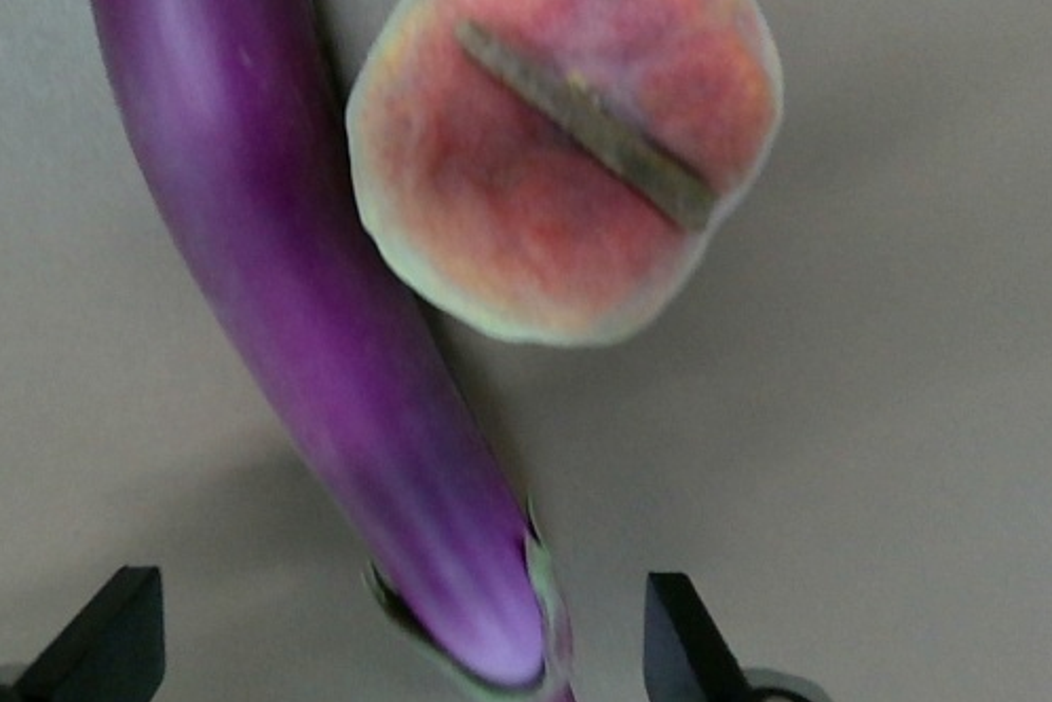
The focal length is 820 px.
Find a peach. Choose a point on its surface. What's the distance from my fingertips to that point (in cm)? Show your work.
Where the fingertips would meet: at (407, 587), depth: about 16.4 cm
Peach: at (562, 142), depth: about 13.8 cm
Ahead = object depth - fingertip depth = 13.8 - 16.4 = -2.6 cm
Right of the fingertips: about 2.8 cm
Down from the fingertips: about -8.5 cm
Distance = sqrt(ahead^2 + right^2 + down^2) = sqrt((-2.6)^2 + 2.8^2 + (-8.5)^2) = 9.3 cm
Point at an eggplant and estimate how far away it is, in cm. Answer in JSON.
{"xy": [282, 250], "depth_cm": 16.4}
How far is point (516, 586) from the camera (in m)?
0.196
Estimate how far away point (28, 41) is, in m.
0.176
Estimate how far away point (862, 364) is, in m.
0.214
